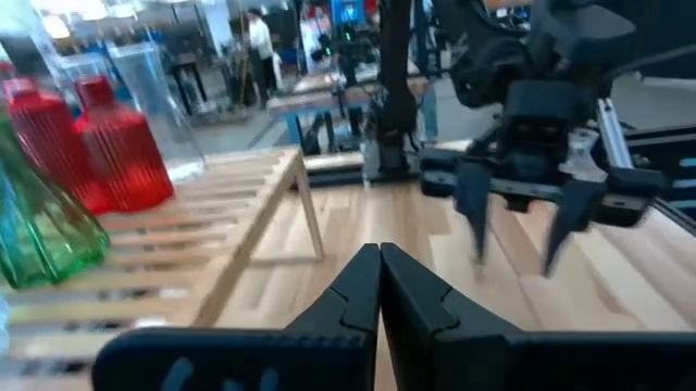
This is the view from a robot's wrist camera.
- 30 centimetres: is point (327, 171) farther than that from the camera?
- yes
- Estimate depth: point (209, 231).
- Maybe 28.4 centimetres.
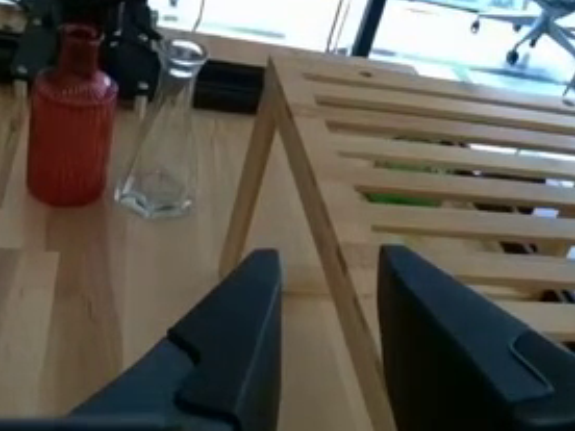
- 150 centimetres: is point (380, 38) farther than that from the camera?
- yes
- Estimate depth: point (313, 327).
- Maybe 45.9 centimetres.
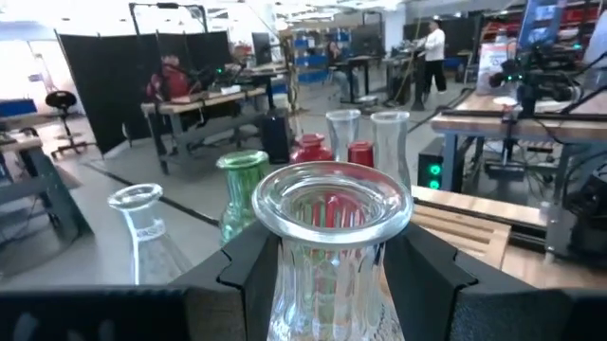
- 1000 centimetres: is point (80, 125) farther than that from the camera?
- no
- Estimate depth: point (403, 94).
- Maybe 553.6 centimetres.
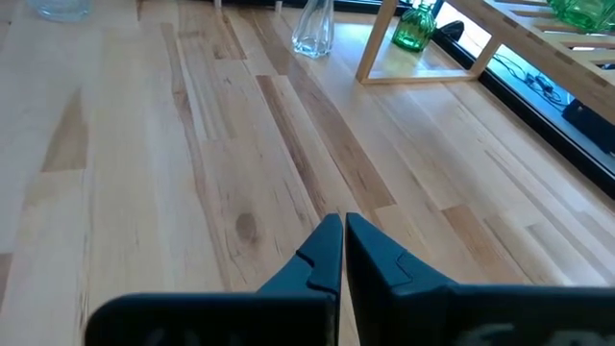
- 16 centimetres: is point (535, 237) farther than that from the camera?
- yes
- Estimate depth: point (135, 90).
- Maybe 34.1 centimetres.
